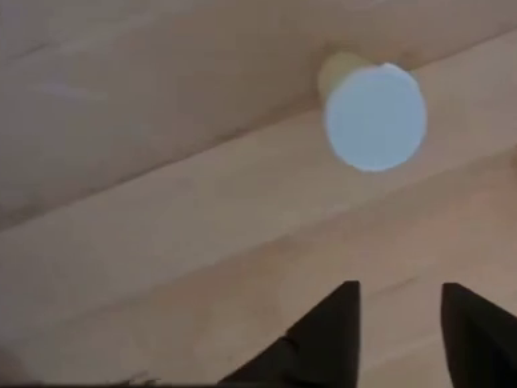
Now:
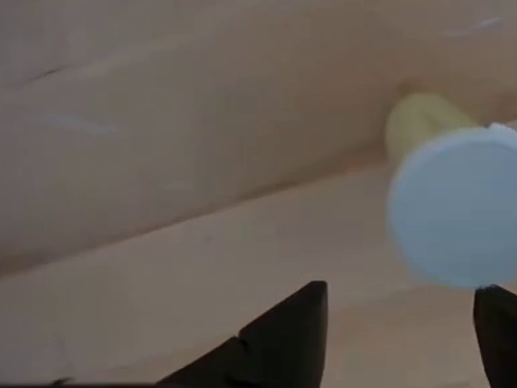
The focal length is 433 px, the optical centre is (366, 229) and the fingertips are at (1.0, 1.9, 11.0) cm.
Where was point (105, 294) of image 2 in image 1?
[97, 238]
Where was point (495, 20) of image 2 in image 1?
out of view
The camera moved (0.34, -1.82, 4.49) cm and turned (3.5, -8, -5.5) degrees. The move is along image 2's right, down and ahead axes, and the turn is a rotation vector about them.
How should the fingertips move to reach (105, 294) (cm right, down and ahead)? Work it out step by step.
In image 1: (97, 238)
Lens distortion: small
Without the rotation = (97, 238) rotated by (-3.5, 8, 5.5) degrees = (173, 242)
Shift in x = 173 - 105 = 68 px
Pixels from centre = 173 - 366 = -193 px
Depth = (focal length × move right - pixels from centre × move ahead) / shift = (433 × 0.34 - (-193) × 4.49) / 68 = (147.22 - (-866.57)) / 68 = 1013.79 / 68 = 14.9 cm
Right of the camera = (x - centre x) × depth / focal length = (105 - 366) × 14.9 / 433 = -9.0 cm
Down from the camera = (y - centre y) × depth / focal length = (294 - 229) × 14.9 / 433 = 2.2 cm
From the fingertips = (right, down, depth) - fingertips = (-9.0, 2.2, 14.9) - (1.0, 1.9, 11.0) = (-10.0, 0.3, 3.9) cm
If I closed now, would that point be between the fingertips? no
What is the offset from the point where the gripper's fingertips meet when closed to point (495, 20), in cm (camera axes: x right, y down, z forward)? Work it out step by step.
In image 1: out of view, so can't triangulate
Depth ≈ 12.0 cm
Right of the camera = (x - centre x) × depth / focal length = (495 - 366) × 12.0 / 433 = 3.6 cm
Down from the camera = (y - centre y) × depth / focal length = (20 - 229) × 12.0 / 433 = -5.8 cm
From the fingertips = (right, down, depth) - fingertips = (3.6, -5.8, 12.0) - (1.0, 1.9, 11.0) = (2.6, -7.7, 1.0) cm
If I closed now, would that point be between the fingertips? no
